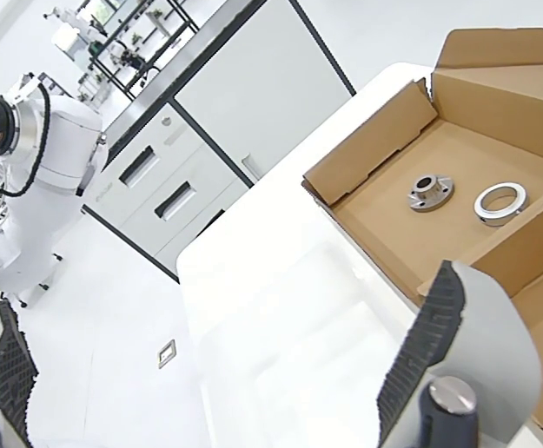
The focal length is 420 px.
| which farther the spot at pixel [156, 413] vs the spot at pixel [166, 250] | The spot at pixel [156, 413]. |
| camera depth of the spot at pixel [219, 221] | 90.0 cm. |
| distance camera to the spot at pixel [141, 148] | 104.8 cm. |
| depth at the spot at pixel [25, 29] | 518.1 cm. |
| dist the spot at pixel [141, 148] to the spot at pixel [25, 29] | 544.1 cm. |
